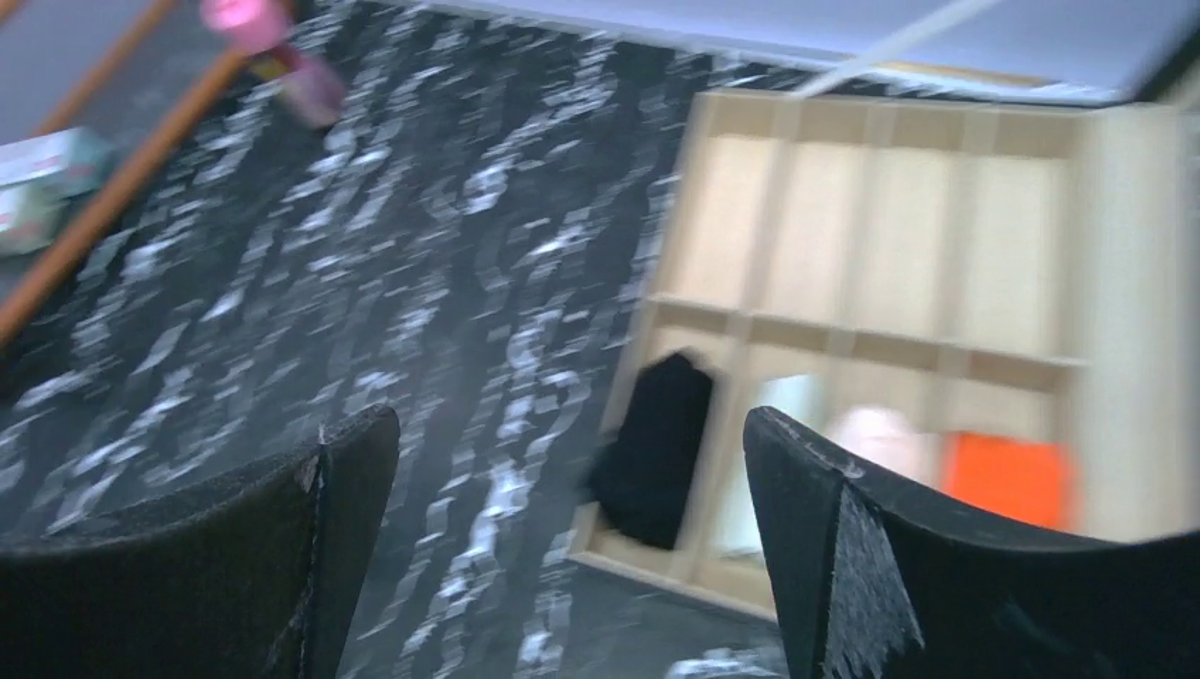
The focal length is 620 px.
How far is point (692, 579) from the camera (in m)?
0.321
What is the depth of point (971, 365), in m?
0.351
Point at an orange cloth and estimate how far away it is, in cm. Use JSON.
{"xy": [1011, 477], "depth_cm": 30.1}
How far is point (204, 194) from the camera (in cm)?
59.3
